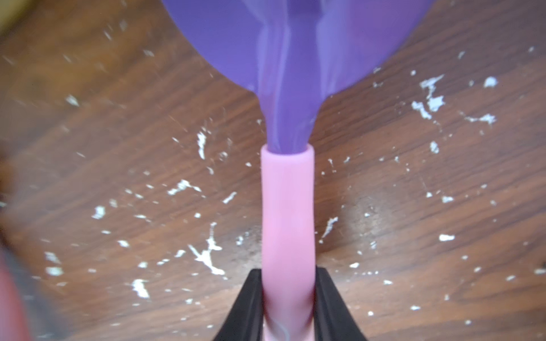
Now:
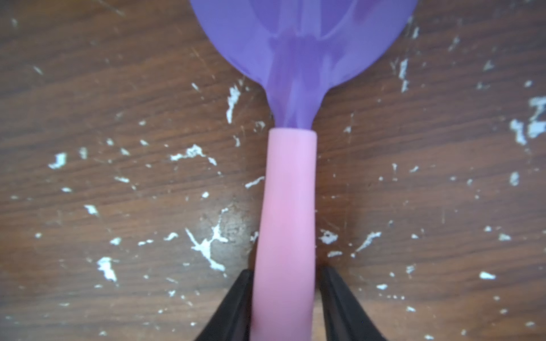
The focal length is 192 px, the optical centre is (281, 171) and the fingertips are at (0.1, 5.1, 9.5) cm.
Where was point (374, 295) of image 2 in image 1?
[350, 274]
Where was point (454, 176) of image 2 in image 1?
[381, 157]
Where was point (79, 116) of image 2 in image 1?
[107, 178]
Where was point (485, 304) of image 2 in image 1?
[456, 265]
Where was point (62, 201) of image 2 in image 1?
[104, 241]
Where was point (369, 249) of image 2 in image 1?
[332, 233]
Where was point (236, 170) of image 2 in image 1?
[215, 192]
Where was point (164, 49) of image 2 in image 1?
[152, 121]
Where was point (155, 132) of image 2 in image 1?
[156, 177]
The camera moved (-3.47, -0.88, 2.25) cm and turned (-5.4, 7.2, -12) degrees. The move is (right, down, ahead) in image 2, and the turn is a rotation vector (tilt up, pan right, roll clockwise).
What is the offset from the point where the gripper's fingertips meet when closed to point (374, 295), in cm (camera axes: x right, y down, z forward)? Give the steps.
Match in image 1: (350, 274)
Lens distortion: small
With the camera's turn undone = (350, 274) rotated by (5.4, -7.2, 12) degrees = (302, 258)
Parallax in x = 302 − 374 = -72 px
Pixels from centre = 302 − 281 = 21 px
Depth = (focal length × move right − pixels from centre × move ahead) ÷ parallax = (192 × (-3.47) − 21 × 2.25) ÷ (-72) = (-666.24 − 47.25) ÷ (-72) = -713.49 ÷ (-72) = 9.9 cm
Right of the camera ≈ 4.8 cm
Down from the camera ≈ 6.0 cm
From the fingertips = (right, down, depth) − fingertips = (4.8, 6.0, 9.9) − (0.1, 5.1, 9.5) = (4.7, 0.9, 0.4) cm
Between the fingers? maybe
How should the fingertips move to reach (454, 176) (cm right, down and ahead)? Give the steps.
Match in image 1: (381, 157)
Lens distortion: small
With the camera's turn undone = (381, 157) rotated by (5.4, -7.2, 12) degrees = (355, 158)
Parallax in x = 355 − 454 = -99 px
Pixels from centre = 355 − 281 = 74 px
Depth = (focal length × move right − pixels from centre × move ahead) ÷ parallax = (192 × (-3.47) − 74 × 2.25) ÷ (-99) = (-666.24 − 166.5) ÷ (-99) = -832.74 ÷ (-99) = 8.4 cm
Right of the camera = (x − centre x) × depth ÷ focal length = (454 − 281) × 8.4 ÷ 192 = 7.6 cm
Down from the camera = (y − centre y) × depth ÷ focal length = (176 − 171) × 8.4 ÷ 192 = 0.2 cm
From the fingertips = (right, down, depth) − fingertips = (7.6, 0.2, 8.4) − (0.1, 5.1, 9.5) = (7.5, -4.9, -1.1) cm
Between the fingers? no
